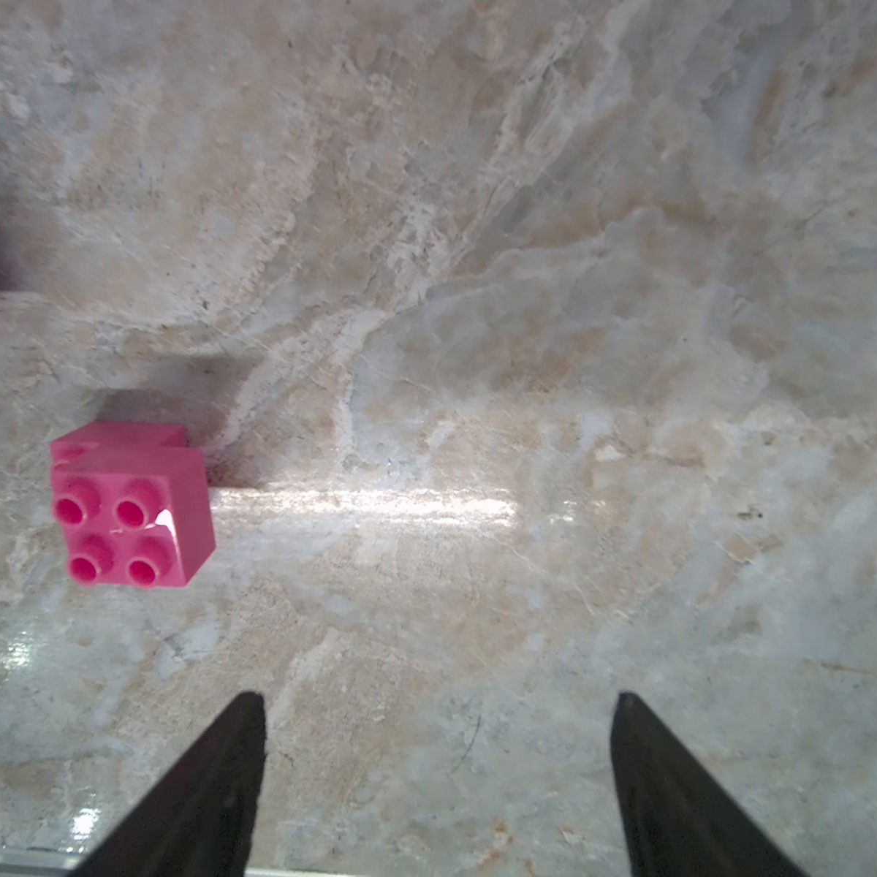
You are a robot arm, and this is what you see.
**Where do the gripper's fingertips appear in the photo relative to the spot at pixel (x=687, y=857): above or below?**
above

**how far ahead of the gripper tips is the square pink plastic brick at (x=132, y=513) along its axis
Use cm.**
4.4

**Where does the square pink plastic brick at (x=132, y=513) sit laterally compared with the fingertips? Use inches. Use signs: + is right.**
-3.3

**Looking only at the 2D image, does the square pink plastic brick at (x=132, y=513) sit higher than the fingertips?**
yes

